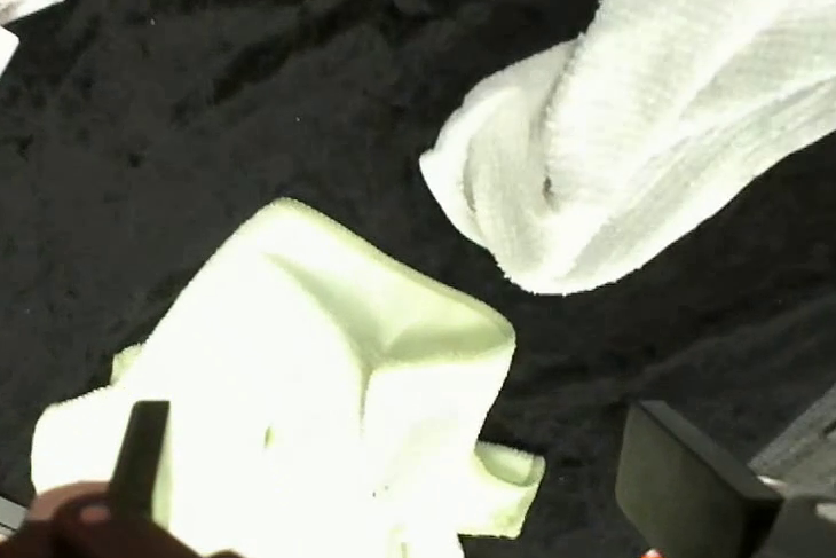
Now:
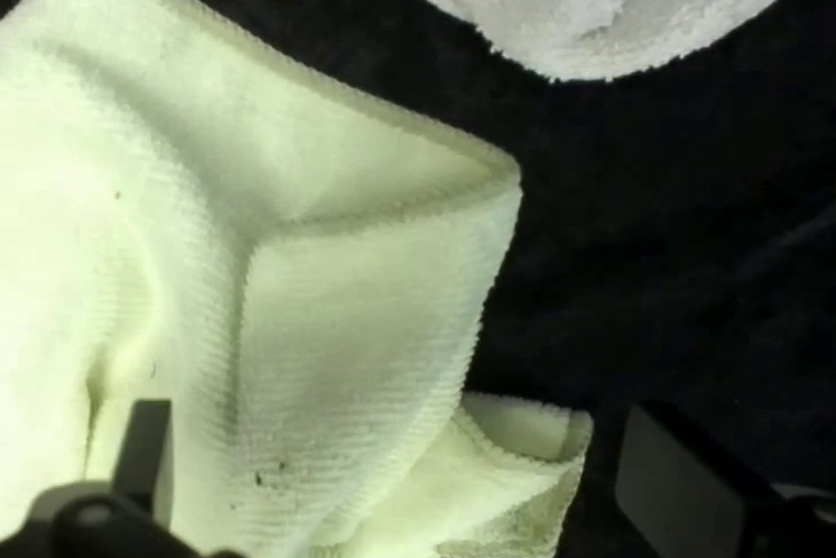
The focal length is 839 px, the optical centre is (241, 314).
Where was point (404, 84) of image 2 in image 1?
[453, 275]
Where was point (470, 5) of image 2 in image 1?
[494, 251]
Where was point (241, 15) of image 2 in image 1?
[364, 231]
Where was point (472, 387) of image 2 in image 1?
[481, 440]
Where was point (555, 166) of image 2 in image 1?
[532, 324]
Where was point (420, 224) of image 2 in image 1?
[461, 362]
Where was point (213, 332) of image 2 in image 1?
[350, 415]
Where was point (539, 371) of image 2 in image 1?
[517, 430]
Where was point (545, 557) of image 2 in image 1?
[514, 534]
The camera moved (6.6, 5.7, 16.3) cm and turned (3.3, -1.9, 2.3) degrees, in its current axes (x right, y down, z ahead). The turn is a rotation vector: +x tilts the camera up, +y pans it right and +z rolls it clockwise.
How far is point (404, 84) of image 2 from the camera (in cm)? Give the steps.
In image 1: (453, 275)
Lens distortion: small
With the camera's turn undone = (453, 275) rotated by (-3.3, 1.9, -2.3) degrees = (482, 314)
Shift in y = 314 - 84 = 230 px
Pixels from centre = 314 - 314 = 0 px
Depth = (focal length · move down - pixels from centre · move ahead) / shift = (839 · 5.7 - 0 · 16.3) / 230 = (4782.3 - 0) / 230 = 4782.3 / 230 = 20.8 cm
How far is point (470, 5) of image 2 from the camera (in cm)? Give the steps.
In image 1: (494, 251)
Lens distortion: small
With the camera's turn undone = (494, 251) rotated by (-3.3, 1.9, -2.3) degrees = (522, 288)
Shift in y = 288 - 5 = 283 px
Pixels from centre = 288 - 314 = -26 px
Depth = (focal length · move down - pixels from centre · move ahead) / shift = (839 · 5.7 - (-26) · 16.3) / 283 = (4782.3 - (-423.8)) / 283 = 5206.1 / 283 = 18.4 cm
